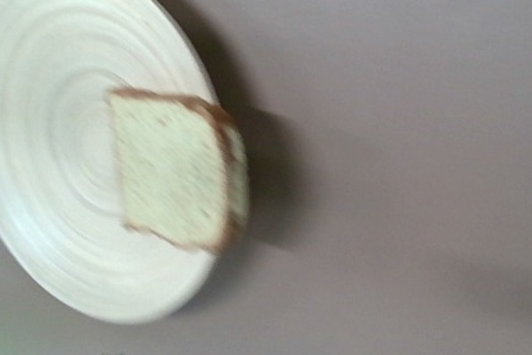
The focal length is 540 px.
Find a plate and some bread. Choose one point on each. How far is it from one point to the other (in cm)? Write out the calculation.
Plate: at (60, 32), depth ≈ 42.0 cm
Bread: at (180, 148), depth ≈ 36.6 cm
Gap in the image plane ≈ 14.4 cm
Depth gap = 42.0 - 36.6 = 5.4 cm
Distance = √(gap in the image plane² + depth gap²) = √(14.4² + 5.4²) = 15.4 cm
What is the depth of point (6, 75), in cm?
46.0
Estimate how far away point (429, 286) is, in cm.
35.6
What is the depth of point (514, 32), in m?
0.298
